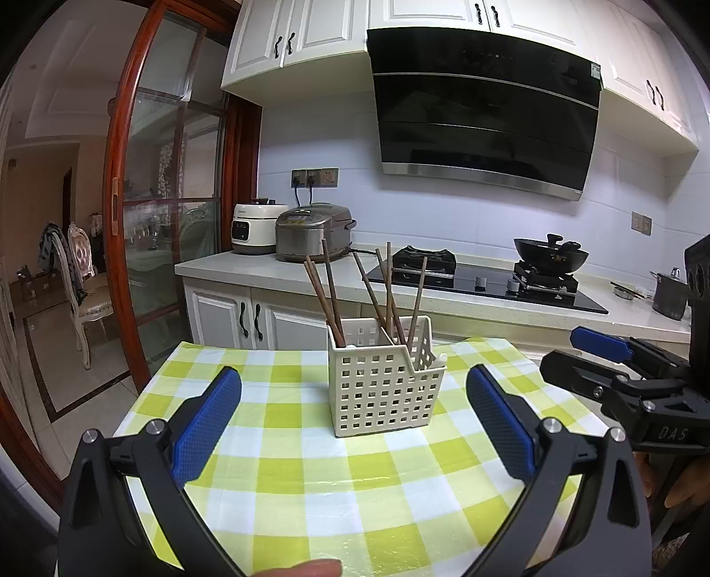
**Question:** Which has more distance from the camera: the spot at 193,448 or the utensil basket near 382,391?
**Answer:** the utensil basket near 382,391

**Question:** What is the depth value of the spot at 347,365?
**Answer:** 0.302m

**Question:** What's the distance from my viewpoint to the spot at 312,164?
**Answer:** 1.275m

